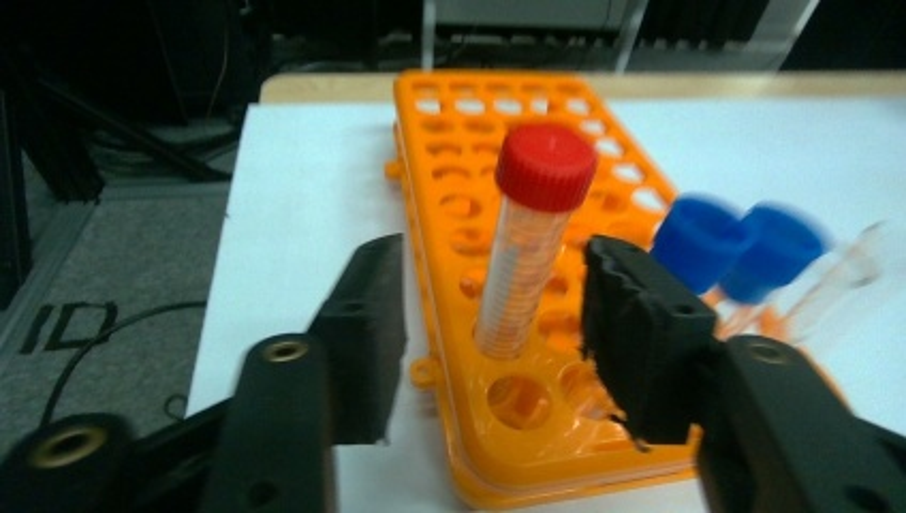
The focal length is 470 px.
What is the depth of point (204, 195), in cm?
122.2
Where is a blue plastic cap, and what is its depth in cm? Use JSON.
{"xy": [704, 238], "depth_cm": 8.1}
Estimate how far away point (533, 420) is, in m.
0.138
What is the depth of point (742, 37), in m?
2.318
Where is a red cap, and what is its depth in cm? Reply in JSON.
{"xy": [548, 159], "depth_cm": 9.6}
